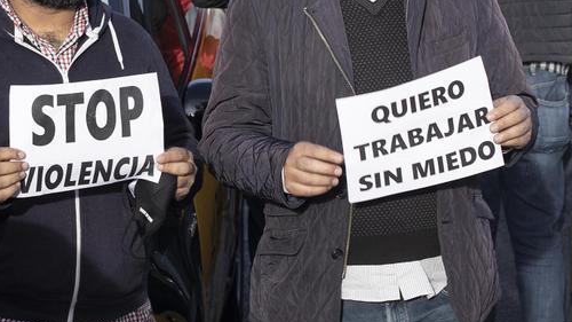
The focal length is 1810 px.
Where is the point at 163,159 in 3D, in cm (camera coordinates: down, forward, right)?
(0, 415, -28)

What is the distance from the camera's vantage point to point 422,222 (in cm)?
406

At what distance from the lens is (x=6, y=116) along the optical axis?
4.12 metres

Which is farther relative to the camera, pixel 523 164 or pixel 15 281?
pixel 523 164

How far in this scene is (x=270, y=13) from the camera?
4083 millimetres

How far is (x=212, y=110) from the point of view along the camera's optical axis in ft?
13.7

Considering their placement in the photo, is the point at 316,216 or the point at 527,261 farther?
the point at 527,261

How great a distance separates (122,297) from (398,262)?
65cm

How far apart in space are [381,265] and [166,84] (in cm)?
75

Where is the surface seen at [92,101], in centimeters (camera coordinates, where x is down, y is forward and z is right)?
(-13, 406, -44)

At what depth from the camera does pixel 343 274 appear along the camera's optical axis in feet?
13.2

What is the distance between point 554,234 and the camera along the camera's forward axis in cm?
647

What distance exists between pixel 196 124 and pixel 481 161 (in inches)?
66.2

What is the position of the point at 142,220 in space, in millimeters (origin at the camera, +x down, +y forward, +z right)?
(136, 4125, -328)

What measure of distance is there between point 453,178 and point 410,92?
0.68 feet

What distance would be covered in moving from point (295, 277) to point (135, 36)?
0.73 meters

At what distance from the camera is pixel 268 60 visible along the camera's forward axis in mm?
4109

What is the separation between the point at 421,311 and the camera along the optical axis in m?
4.06

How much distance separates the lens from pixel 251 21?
412 centimetres

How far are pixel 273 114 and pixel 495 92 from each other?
517 mm

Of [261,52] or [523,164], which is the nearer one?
[261,52]
